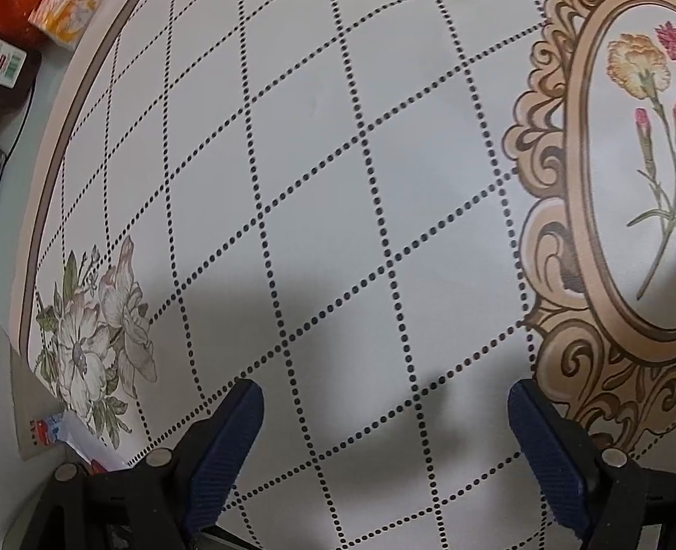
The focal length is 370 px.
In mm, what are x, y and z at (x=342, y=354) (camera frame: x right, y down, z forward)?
(3, 67, 307)

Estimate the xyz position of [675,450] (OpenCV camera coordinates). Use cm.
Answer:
(35.6, 19.2, 22.8)

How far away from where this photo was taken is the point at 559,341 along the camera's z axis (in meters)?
0.266

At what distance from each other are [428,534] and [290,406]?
19.3 centimetres

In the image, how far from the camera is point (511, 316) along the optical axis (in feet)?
0.905

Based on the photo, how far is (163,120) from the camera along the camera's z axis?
35.1cm

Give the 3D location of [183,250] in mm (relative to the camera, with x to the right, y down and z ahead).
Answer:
(-156, -25, 342)

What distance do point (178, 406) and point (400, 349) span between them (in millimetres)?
244

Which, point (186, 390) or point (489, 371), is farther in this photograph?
point (186, 390)

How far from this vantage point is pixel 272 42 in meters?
0.321

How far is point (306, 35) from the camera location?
31.2 centimetres

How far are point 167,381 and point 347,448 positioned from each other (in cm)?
20.1

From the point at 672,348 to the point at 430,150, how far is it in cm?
30.7

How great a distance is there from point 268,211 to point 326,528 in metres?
0.323

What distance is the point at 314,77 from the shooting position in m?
0.311

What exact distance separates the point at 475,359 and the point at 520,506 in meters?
0.168

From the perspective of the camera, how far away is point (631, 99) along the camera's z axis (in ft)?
0.787

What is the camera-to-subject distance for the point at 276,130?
0.319 metres

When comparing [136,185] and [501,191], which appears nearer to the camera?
[501,191]

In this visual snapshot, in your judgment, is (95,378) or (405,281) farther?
(95,378)

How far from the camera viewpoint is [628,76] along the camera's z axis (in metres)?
0.240
